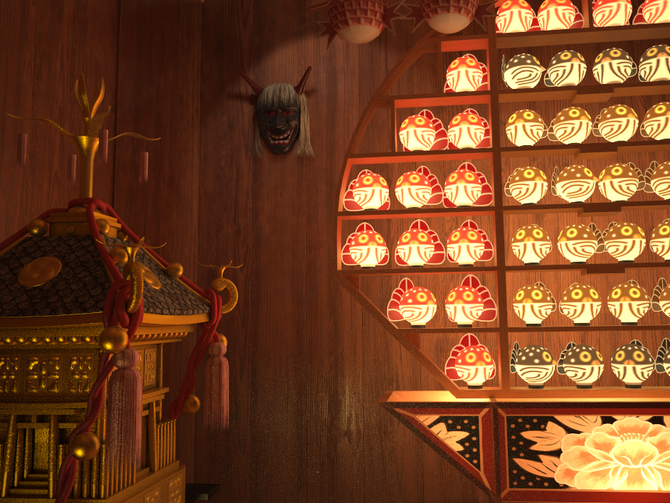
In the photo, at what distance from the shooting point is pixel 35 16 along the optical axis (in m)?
1.91

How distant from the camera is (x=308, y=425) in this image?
293 cm

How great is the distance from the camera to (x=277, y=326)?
3002mm

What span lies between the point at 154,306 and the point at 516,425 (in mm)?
1283

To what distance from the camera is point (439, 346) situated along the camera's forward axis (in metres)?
2.87

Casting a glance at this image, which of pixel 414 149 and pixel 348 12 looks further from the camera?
pixel 414 149

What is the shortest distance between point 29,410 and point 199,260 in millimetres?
1766

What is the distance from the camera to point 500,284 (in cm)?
224

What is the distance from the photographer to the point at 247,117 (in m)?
3.14

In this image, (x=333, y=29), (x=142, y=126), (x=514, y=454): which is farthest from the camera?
(x=142, y=126)

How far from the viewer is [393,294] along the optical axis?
7.79 ft

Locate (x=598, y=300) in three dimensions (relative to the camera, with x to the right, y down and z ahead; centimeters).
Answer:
(93, 17, 219)

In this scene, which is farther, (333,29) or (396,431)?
(396,431)

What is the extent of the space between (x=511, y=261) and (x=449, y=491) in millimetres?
1072

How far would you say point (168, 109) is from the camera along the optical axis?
9.20 ft

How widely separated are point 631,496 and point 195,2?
286 cm

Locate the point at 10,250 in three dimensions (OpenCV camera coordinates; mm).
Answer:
(-731, -4, 1462)

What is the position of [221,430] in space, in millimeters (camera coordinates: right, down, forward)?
(-300, 473, 1692)

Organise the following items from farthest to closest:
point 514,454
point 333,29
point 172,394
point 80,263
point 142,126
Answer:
1. point 172,394
2. point 142,126
3. point 333,29
4. point 514,454
5. point 80,263

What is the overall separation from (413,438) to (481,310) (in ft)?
2.86

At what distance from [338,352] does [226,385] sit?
127 centimetres

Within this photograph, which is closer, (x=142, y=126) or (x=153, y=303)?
(x=153, y=303)

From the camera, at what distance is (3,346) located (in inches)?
54.2
